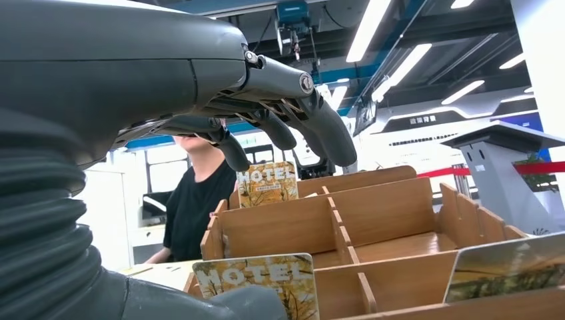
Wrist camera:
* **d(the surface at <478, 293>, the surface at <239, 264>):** 11cm.
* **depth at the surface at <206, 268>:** 13cm.
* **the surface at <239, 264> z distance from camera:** 13cm.
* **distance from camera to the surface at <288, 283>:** 14cm.
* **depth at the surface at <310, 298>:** 14cm.
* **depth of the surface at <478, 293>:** 13cm.
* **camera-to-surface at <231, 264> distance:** 13cm.
